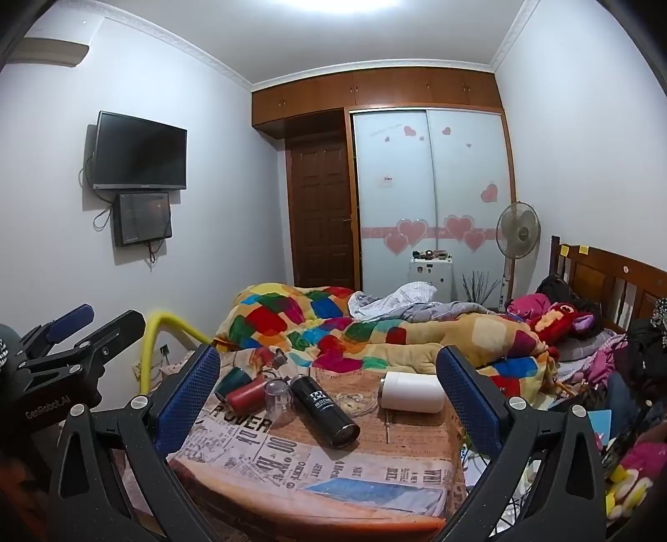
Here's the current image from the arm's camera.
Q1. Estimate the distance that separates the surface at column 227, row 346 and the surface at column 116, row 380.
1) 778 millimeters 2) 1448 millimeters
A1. 1

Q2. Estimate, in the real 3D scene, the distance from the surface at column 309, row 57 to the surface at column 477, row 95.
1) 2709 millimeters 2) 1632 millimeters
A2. 2

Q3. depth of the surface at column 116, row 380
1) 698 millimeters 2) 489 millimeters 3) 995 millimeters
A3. 3

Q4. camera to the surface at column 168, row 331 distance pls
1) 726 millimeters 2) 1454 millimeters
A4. 2

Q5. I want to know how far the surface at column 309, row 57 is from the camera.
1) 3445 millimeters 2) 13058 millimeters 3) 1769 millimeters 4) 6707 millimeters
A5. 3

